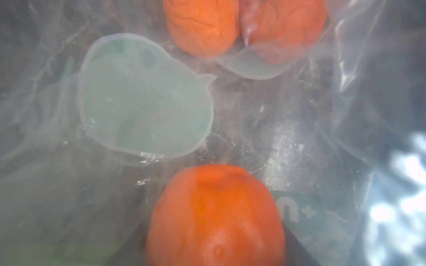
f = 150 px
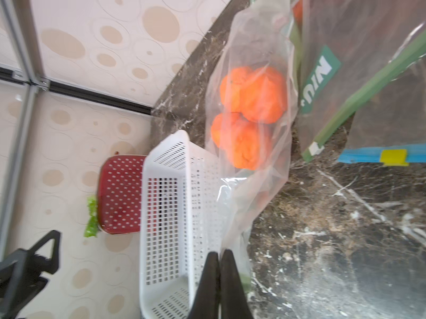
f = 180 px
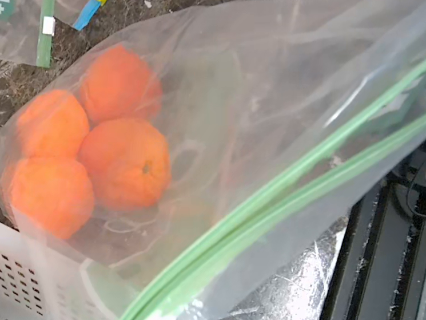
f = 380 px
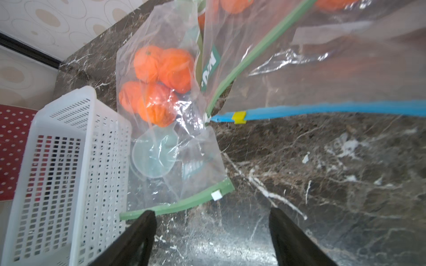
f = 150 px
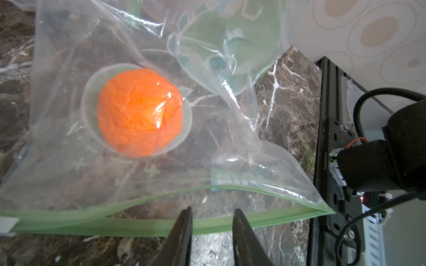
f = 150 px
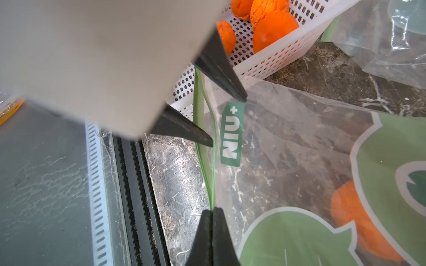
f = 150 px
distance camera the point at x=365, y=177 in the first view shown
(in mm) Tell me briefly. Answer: 167 mm or so.
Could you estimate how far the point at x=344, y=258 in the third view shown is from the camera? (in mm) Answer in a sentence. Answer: The depth is 367 mm.
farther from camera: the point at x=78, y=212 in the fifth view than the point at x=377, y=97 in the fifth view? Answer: No
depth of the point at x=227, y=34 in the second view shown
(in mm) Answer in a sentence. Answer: The depth is 418 mm.
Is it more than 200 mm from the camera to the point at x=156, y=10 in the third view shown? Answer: Yes
